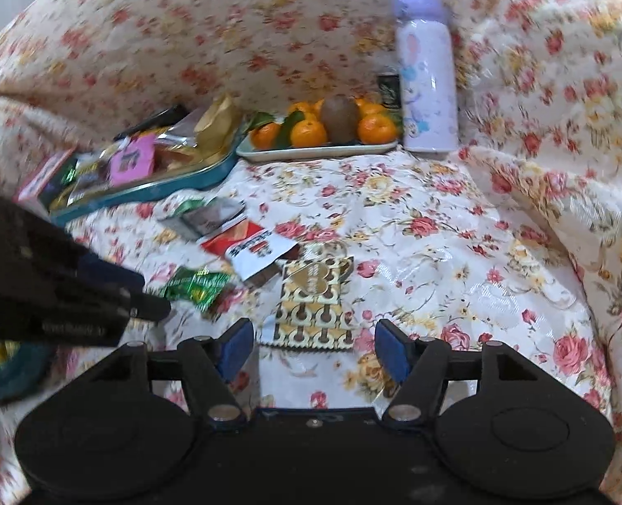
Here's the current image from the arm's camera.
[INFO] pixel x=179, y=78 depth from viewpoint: 382 millimetres
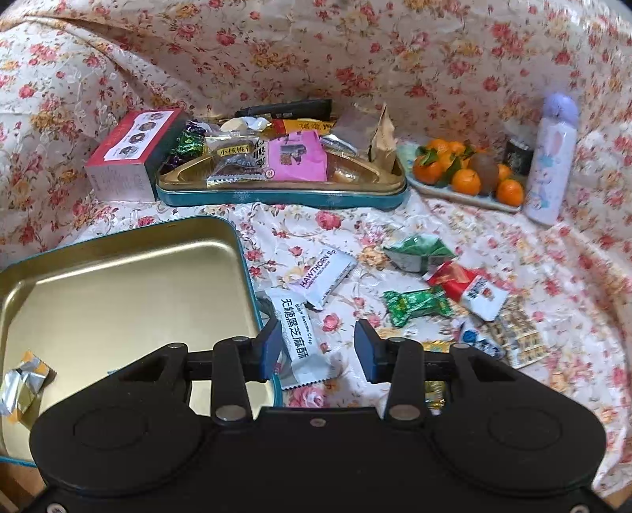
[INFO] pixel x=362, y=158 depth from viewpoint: 339 millimetres
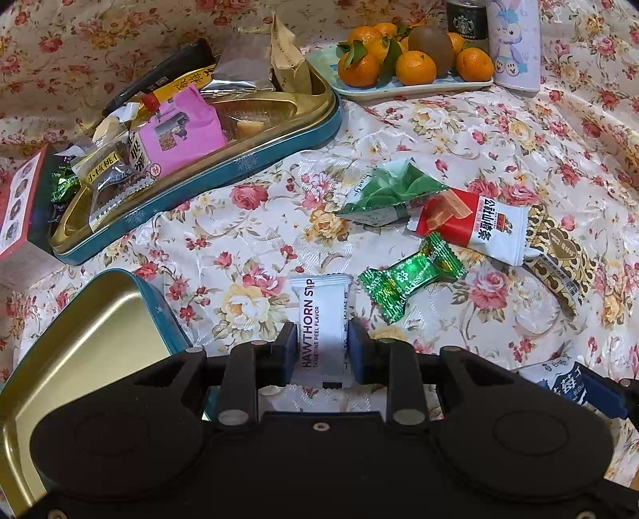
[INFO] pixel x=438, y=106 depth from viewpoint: 231 millimetres
